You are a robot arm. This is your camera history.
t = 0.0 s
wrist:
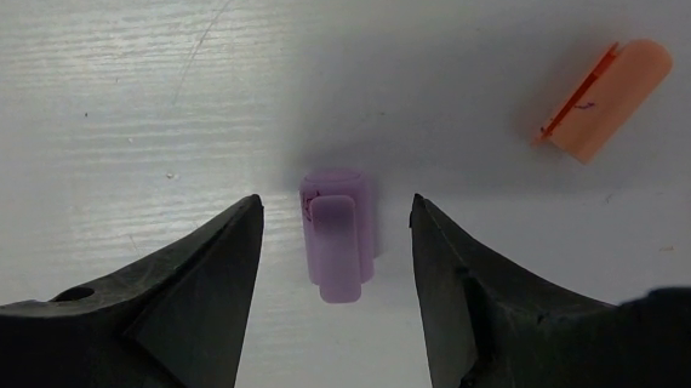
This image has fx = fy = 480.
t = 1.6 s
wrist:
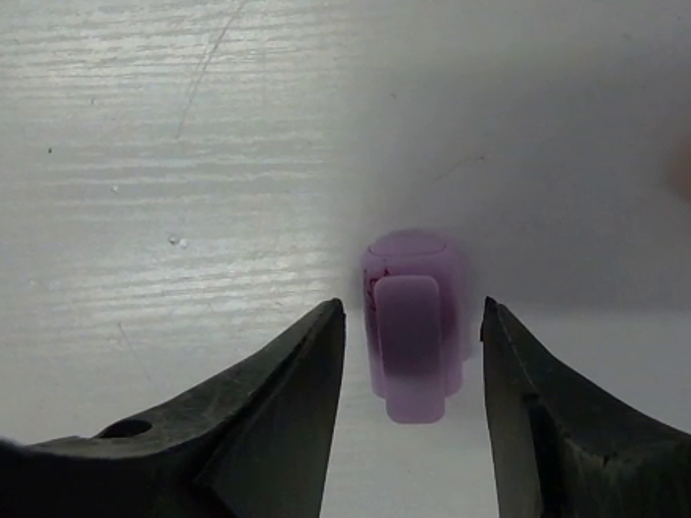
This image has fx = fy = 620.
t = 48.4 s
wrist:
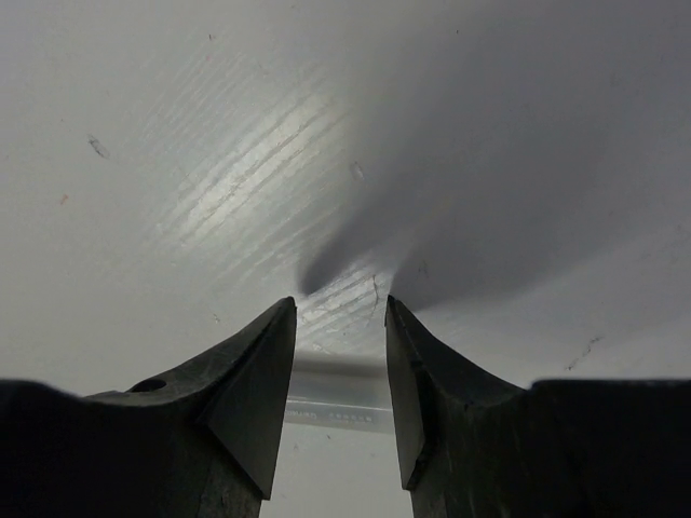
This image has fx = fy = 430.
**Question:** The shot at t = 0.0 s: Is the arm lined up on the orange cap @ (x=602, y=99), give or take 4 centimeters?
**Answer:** No.

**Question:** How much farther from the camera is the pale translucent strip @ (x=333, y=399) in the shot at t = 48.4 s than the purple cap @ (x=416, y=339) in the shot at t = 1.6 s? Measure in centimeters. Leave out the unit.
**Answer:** 4.0

